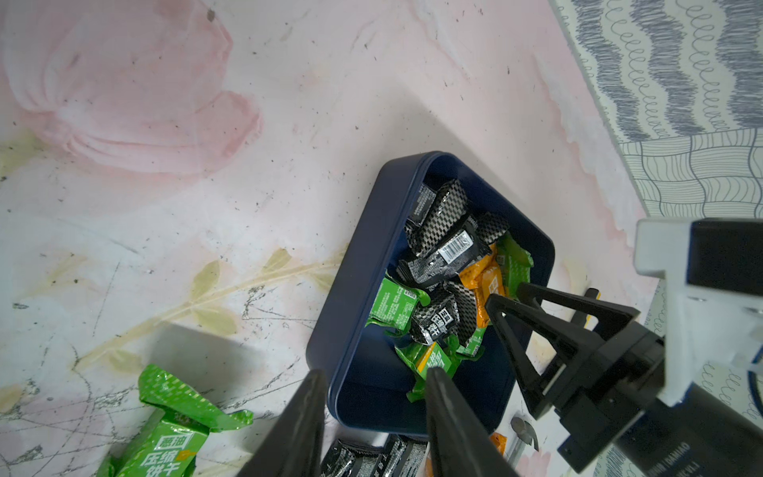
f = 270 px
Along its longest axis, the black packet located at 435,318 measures 5.3 centimetres.
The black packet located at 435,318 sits 24.4 centimetres from the camera.
